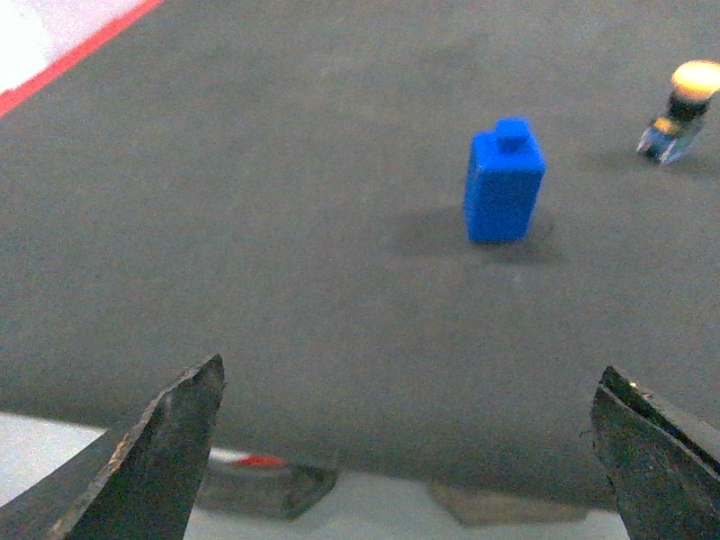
- Which is nearest the camera out of the surface at (264, 441) and the surface at (432, 87)?
- The surface at (264, 441).
- Say which is nearer to the lens: the surface at (54, 88) or the surface at (231, 213).
- The surface at (231, 213).
- In terms of distance from the camera, by what margin does the surface at (307, 224) exceed the surface at (588, 330)?
- 8.7 centimeters.
